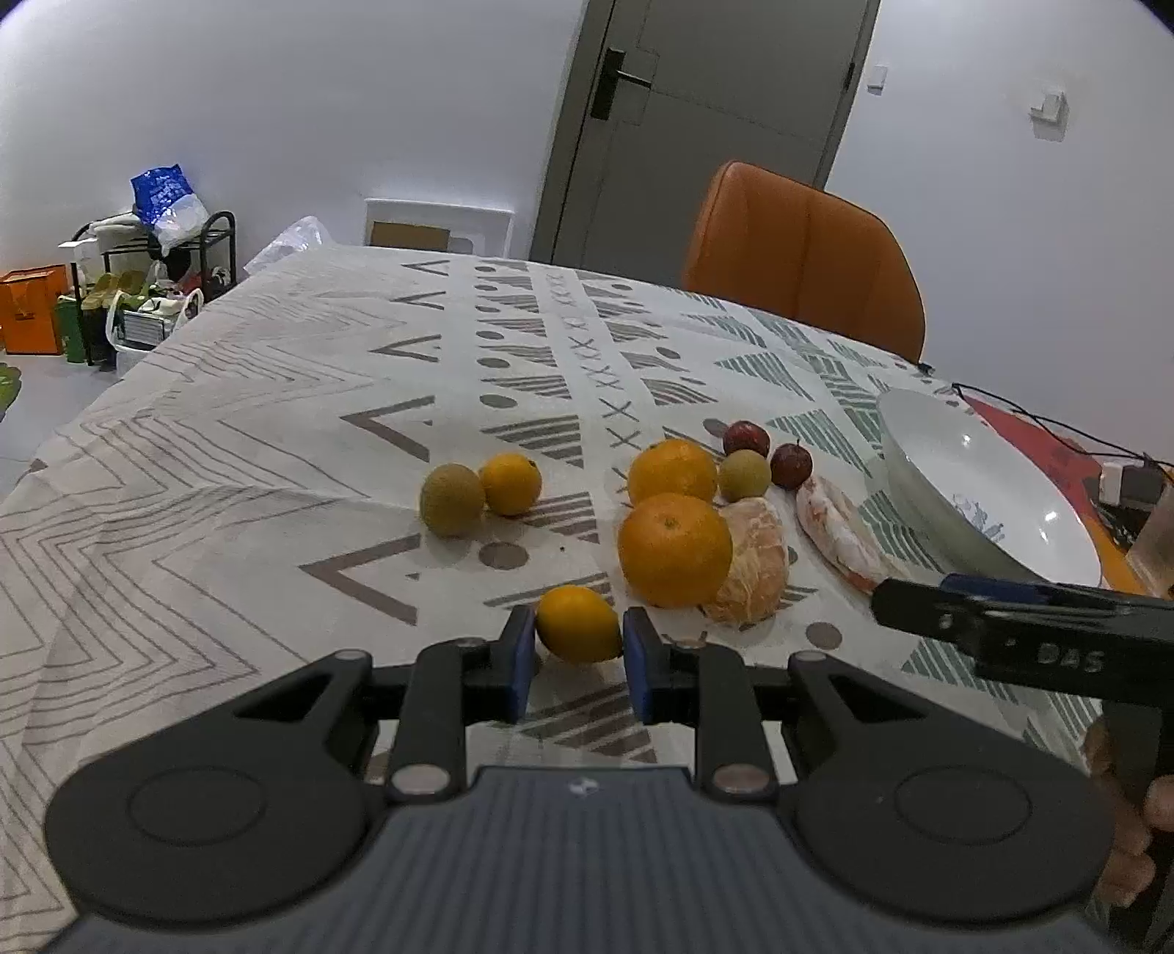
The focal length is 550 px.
Teleop here, how wide is the small orange fruit at pixel (674,541) so I can set the jaws?
a. 1.5 cm
b. 4.1 cm
c. 0.9 cm
d. 2.5 cm
Answer: b. 4.1 cm
What distance separates the small yellow citrus at pixel (577,621) from the camera?
a. 14.7 cm
b. 21.5 cm
c. 10.1 cm
Answer: a. 14.7 cm
Give an estimate of the distance between the patterned cloth at pixel (221,525) and the small yellow citrus at pixel (577,621).
a. 14.0 cm
b. 4.0 cm
c. 7.5 cm
Answer: a. 14.0 cm
